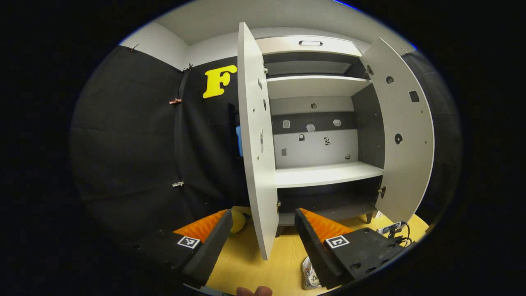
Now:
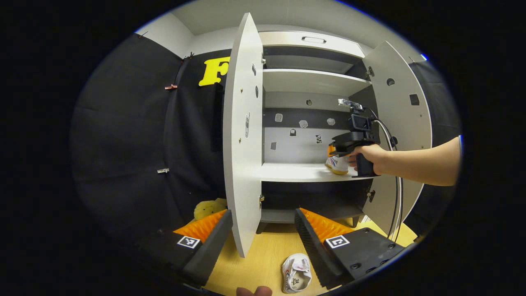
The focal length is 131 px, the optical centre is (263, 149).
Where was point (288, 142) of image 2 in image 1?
[297, 147]
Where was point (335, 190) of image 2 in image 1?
[347, 189]
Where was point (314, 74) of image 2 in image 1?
[315, 79]
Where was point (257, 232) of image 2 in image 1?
[276, 235]
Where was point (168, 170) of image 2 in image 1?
[183, 183]
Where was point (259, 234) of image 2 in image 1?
[277, 237]
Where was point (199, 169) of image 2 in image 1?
[213, 180]
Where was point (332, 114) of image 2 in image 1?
[337, 115]
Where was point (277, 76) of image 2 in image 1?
[280, 84]
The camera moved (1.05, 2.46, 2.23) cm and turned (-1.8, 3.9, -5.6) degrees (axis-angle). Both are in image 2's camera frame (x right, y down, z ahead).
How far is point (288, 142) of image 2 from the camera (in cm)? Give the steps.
In image 1: (297, 147)
Lens distortion: small
Without the rotation = (297, 147) rotated by (1.8, -3.9, 5.6) degrees = (288, 146)
Shift in y = 146 − 142 = 4 px, too small to triangulate
Depth by eye ≈ 68.6 cm
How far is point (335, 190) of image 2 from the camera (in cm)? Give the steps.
In image 1: (347, 189)
Lens distortion: too large to triangulate
Depth by eye ≈ 64.2 cm
